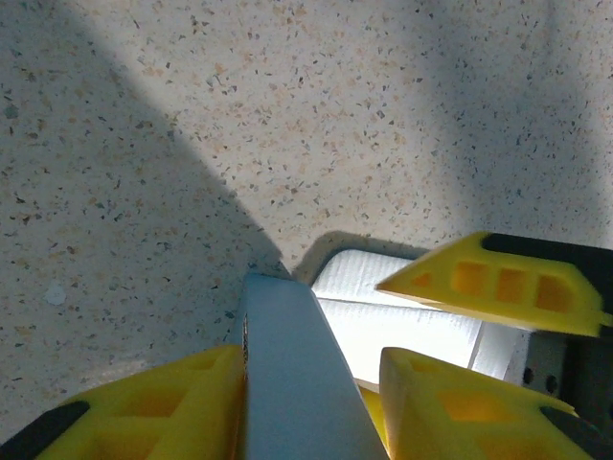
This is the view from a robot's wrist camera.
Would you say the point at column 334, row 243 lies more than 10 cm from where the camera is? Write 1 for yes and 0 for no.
1

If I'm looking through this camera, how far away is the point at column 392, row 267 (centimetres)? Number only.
20.8

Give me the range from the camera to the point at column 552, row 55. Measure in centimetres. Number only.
22.0

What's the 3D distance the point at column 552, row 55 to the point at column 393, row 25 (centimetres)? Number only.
11.2

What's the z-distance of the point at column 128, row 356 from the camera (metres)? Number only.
0.167

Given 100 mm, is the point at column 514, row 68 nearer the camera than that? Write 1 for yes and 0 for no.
0

